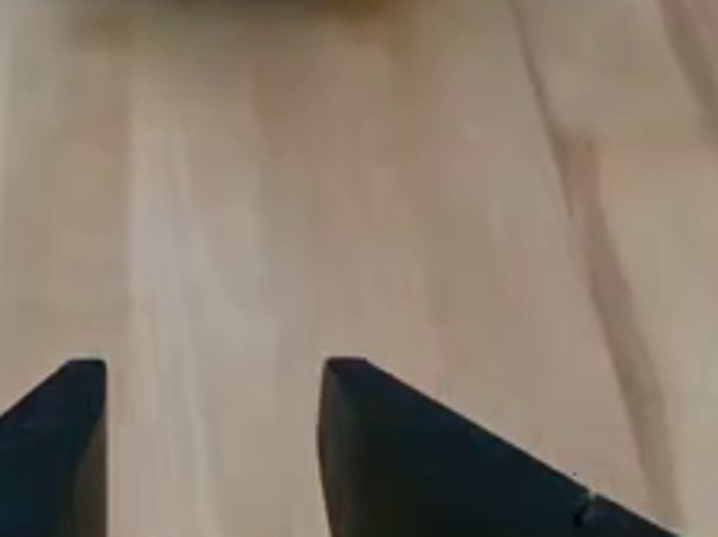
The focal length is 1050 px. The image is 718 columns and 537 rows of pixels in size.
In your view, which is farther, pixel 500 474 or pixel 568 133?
pixel 568 133

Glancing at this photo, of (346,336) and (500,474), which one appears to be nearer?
(500,474)

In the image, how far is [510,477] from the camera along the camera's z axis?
0.270 feet

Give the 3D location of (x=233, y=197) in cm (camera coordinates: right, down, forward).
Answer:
(-4.4, -2.4, 35.7)

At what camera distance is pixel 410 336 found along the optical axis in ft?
1.079

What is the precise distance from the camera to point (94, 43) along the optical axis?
0.399 m

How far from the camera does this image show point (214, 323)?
0.331 metres

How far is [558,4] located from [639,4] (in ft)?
0.088

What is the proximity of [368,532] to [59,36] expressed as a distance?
1.135 ft

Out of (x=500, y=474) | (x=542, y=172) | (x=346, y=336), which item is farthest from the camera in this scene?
(x=542, y=172)

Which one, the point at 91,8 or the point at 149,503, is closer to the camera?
the point at 149,503

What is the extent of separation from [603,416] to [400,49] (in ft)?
0.500

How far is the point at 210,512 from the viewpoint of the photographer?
0.978 ft

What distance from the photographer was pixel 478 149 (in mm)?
367

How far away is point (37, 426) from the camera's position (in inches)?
3.32

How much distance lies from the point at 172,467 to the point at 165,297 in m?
0.059

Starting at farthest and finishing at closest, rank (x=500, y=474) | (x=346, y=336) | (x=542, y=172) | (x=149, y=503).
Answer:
(x=542, y=172)
(x=346, y=336)
(x=149, y=503)
(x=500, y=474)

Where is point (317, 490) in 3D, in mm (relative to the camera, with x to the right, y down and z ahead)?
(-13, 63, 302)

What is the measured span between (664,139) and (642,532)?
30.8cm

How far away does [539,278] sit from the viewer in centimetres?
34.0

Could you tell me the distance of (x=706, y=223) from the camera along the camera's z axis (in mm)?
351

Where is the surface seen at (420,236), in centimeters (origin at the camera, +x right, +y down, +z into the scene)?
(1.8, -1.0, 34.8)

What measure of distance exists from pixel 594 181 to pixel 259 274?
0.365 ft
